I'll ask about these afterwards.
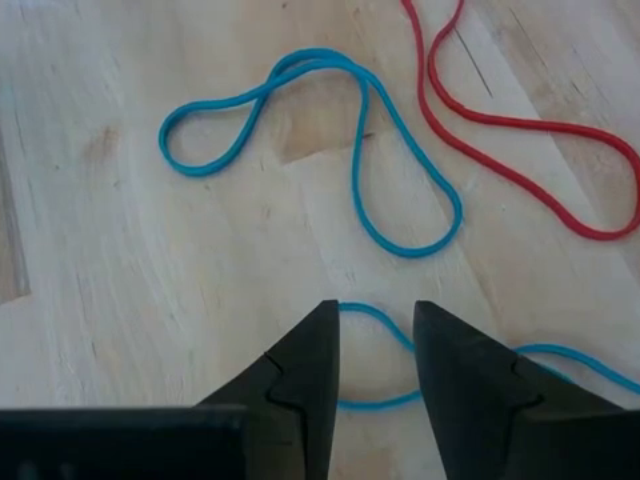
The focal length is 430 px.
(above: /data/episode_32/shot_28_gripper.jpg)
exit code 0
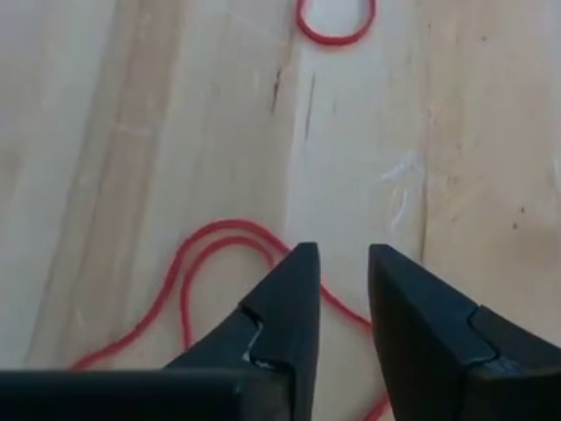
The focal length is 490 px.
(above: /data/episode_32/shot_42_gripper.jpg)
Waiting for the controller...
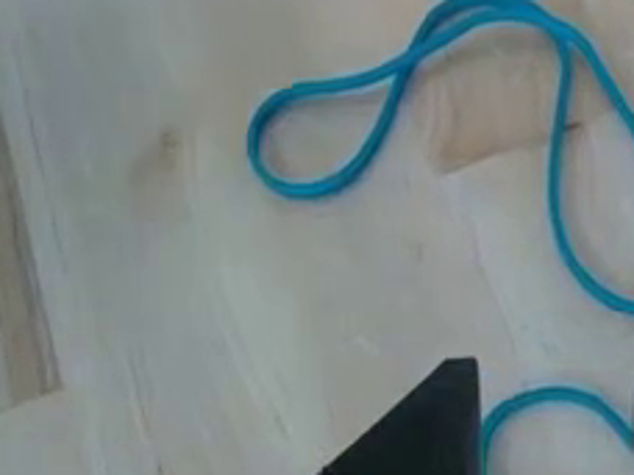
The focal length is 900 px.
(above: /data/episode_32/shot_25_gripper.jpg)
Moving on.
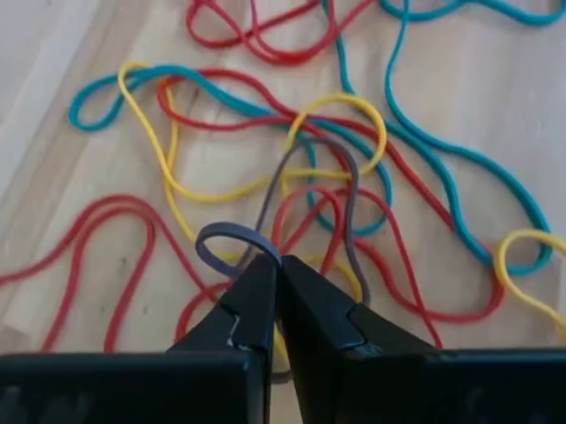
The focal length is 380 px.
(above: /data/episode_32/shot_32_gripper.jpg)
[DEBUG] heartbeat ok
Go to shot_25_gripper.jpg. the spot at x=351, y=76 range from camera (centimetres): 20.2
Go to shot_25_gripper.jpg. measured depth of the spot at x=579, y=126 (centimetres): 18.7
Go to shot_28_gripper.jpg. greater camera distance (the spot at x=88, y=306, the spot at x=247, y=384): spot at x=88, y=306
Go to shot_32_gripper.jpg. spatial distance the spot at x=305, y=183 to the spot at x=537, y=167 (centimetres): 8.0
